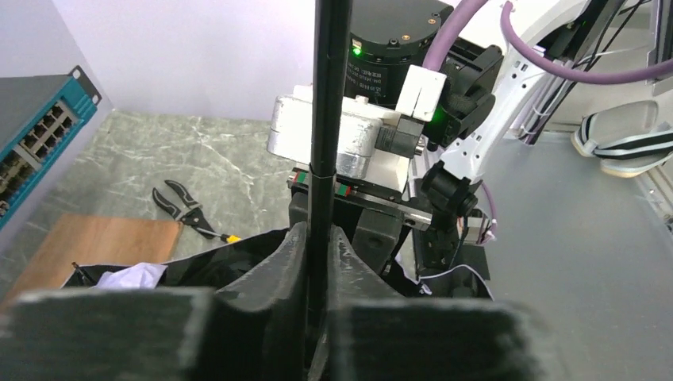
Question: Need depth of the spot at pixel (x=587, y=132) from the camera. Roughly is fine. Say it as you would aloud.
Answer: seventy-six centimetres

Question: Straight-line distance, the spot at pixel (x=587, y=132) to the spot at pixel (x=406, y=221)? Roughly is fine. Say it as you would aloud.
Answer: seventy-nine centimetres

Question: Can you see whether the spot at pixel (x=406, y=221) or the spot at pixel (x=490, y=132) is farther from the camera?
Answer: the spot at pixel (x=490, y=132)

